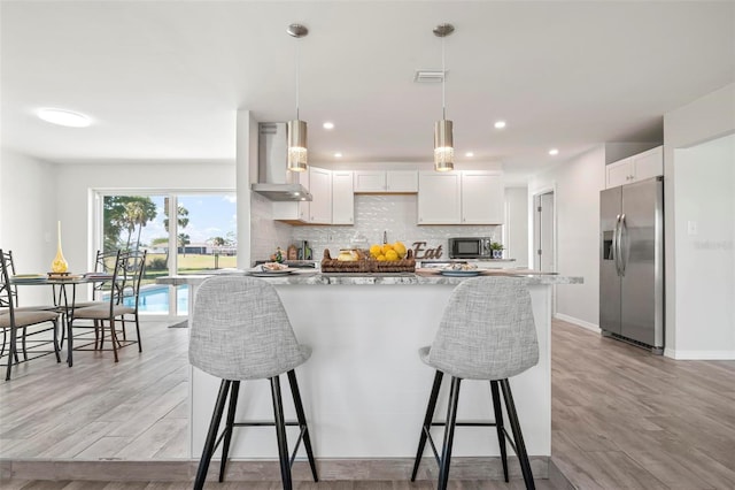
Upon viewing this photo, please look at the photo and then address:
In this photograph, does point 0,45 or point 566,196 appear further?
point 566,196

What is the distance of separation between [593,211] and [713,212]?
4.65ft

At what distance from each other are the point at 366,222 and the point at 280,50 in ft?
11.7

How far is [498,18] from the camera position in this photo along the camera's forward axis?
2.29m

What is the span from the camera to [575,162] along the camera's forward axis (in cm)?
559

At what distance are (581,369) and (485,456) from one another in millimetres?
1952

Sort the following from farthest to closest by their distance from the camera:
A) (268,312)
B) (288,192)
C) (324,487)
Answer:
(288,192) → (324,487) → (268,312)

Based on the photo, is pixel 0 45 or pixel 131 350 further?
pixel 131 350

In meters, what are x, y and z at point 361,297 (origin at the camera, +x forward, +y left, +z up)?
(1.97, 0.03, -0.26)

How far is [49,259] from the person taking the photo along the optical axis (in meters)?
5.79

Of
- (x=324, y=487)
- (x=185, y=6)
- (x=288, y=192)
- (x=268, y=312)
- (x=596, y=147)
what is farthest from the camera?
(x=596, y=147)

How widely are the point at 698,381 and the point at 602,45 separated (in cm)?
268

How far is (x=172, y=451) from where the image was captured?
6.59 ft

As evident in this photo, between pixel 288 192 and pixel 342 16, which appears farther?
pixel 288 192

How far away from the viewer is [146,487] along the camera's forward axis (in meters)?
1.88

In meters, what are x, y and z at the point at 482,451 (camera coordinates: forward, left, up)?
(1.95, -0.57, -1.02)

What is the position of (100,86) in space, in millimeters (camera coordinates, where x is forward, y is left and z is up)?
(3250, 2212, 1308)

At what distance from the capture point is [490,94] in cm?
338

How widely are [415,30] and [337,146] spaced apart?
9.13 feet

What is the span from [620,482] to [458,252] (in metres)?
4.06

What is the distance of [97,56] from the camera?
275 centimetres

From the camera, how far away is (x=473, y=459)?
76.2 inches

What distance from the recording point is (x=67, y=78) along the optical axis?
309 cm
